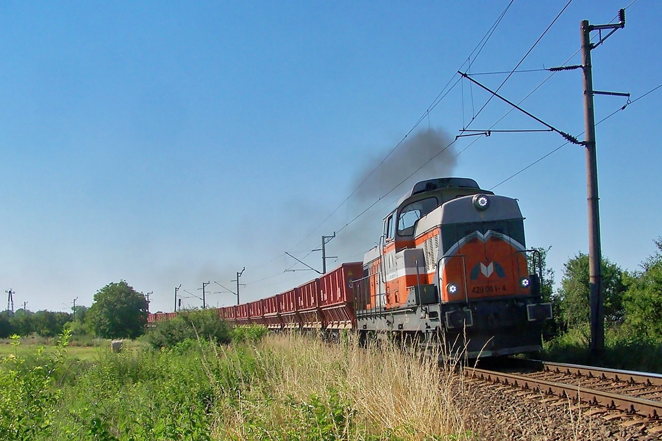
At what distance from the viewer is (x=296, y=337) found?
506 inches

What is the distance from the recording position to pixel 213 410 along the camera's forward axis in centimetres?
756

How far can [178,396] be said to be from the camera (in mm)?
8891

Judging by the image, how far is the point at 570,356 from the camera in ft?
41.2

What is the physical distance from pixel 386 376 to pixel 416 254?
5.96 metres

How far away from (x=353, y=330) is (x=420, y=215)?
187 inches

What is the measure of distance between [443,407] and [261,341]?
1021 cm

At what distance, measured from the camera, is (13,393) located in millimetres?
8000

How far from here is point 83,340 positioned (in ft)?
117

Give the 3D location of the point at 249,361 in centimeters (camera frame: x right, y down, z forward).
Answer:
(-140, 244, 1025)

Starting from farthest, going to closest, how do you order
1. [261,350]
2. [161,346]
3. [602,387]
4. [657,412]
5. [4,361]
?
[161,346]
[261,350]
[4,361]
[602,387]
[657,412]

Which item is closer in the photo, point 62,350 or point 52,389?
point 62,350

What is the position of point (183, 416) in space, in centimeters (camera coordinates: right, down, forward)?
(-168, 224, 678)

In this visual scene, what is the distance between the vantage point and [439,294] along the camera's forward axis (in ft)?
37.1

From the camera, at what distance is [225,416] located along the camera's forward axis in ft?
23.0

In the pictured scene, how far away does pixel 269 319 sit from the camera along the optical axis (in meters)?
30.7

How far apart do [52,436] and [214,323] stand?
41.3 ft

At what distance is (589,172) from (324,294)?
10643mm

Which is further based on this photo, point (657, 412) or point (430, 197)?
point (430, 197)

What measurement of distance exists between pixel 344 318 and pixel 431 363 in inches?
426

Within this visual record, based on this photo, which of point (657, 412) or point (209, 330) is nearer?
point (657, 412)

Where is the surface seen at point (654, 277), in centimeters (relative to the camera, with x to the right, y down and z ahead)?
(884, 156, 1627)

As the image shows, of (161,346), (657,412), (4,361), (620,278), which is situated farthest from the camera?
(620,278)
